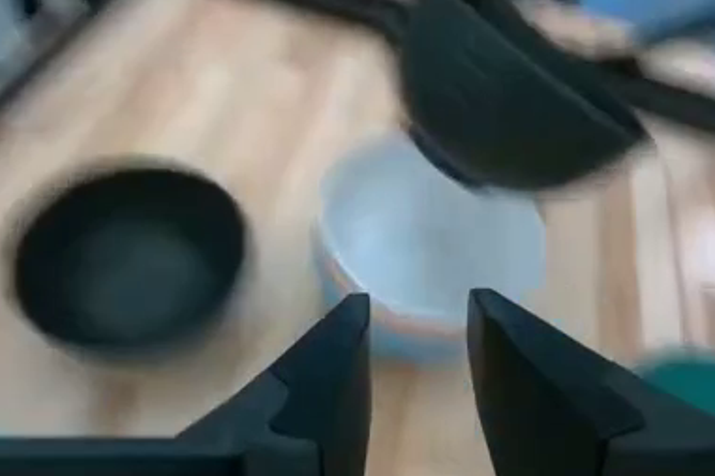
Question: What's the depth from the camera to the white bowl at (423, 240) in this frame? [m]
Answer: Estimated at 0.439 meters.

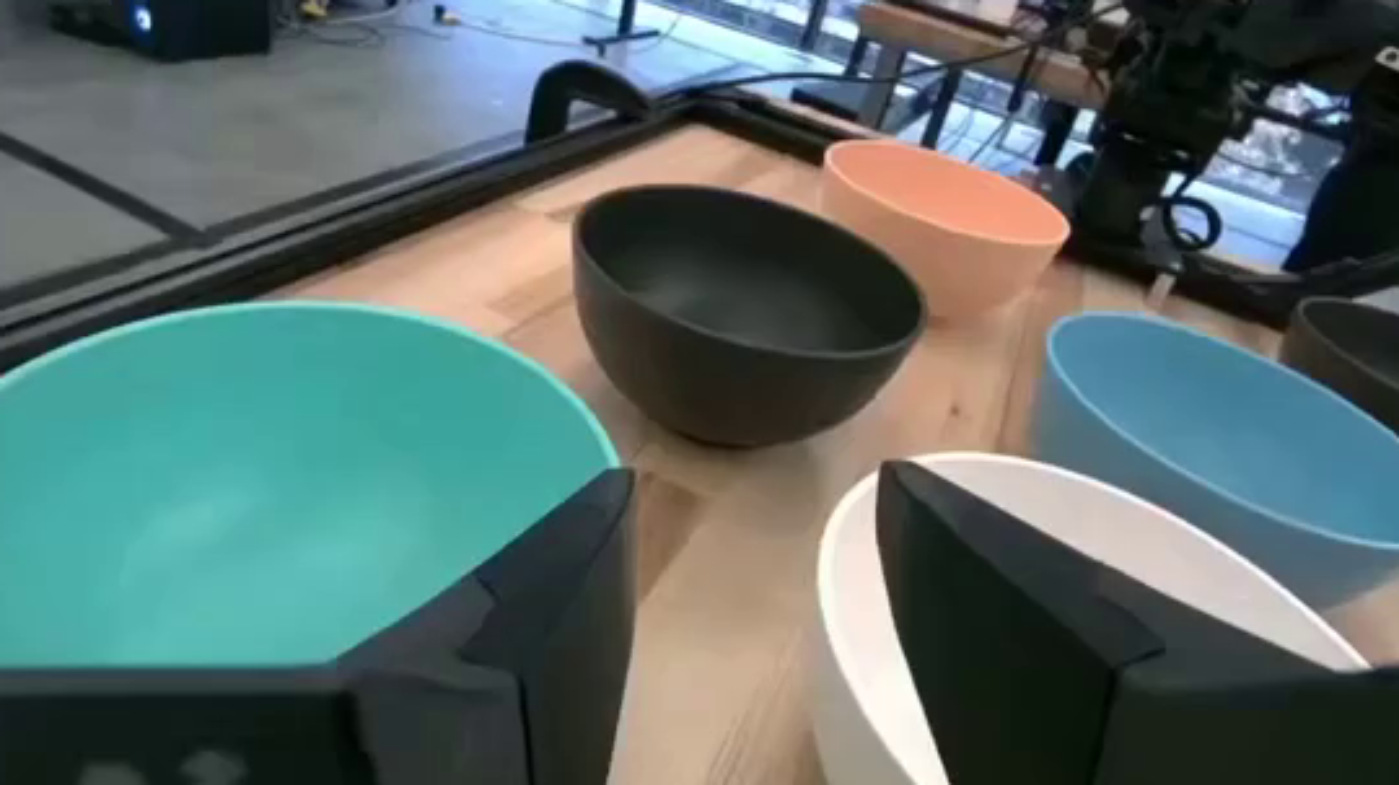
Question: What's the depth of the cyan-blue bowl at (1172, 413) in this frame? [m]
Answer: Estimated at 0.399 meters.

